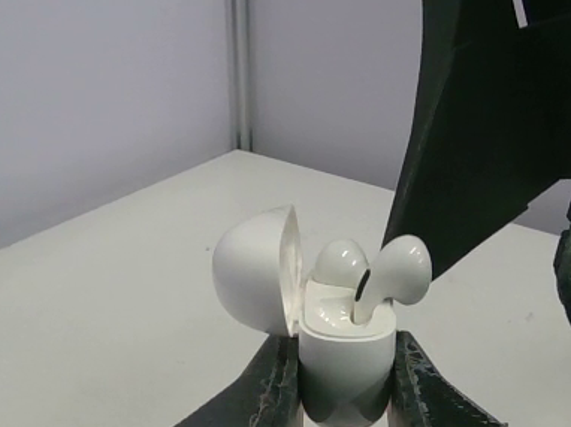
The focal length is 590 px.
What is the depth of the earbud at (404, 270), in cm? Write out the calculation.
True size ~ 1.7 cm
Opposite edges: (358, 290), (430, 260)
Apparent size = sqrt((430 - 358)**2 + (290 - 260)**2) = 78 px
Depth = focal length * true size / apparent size = 590 * 1.7 / 78 = 12.9 cm
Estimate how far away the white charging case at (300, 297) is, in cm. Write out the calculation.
True size ~ 5.0 cm
Opposite edges: (243, 223), (385, 406)
Apparent size = sqrt((385 - 243)**2 + (406 - 223)**2) = 232 px
Depth = focal length * true size / apparent size = 590 * 5.0 / 232 = 12.7 cm
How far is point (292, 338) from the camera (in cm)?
13.3
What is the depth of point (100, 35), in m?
0.703
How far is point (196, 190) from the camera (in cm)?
80.4
